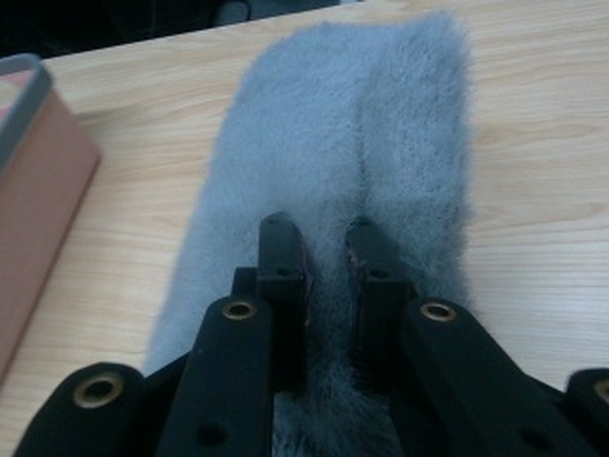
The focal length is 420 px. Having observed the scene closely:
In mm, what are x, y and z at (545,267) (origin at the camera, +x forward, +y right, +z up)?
(219, 122, -20)

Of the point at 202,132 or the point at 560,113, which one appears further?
the point at 202,132

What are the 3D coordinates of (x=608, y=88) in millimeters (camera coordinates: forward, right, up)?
(278, 193, 89)

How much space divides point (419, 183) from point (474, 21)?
1.025ft

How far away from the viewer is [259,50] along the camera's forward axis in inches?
15.41

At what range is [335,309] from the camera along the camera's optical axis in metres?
0.09

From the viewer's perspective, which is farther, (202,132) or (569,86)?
(202,132)

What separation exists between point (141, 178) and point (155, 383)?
29.1 cm

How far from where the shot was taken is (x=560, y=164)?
0.25 meters

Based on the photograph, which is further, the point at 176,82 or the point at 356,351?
the point at 176,82

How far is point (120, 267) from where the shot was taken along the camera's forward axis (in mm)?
275

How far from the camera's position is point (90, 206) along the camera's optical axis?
1.037 ft

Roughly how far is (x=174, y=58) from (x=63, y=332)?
294 millimetres

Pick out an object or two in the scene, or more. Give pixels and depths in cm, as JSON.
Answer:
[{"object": "grey mitten", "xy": [347, 143], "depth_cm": 10.0}]

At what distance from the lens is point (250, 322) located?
6.7cm

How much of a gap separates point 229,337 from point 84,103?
0.43 meters

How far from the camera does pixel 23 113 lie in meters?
0.26

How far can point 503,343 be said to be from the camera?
203 mm
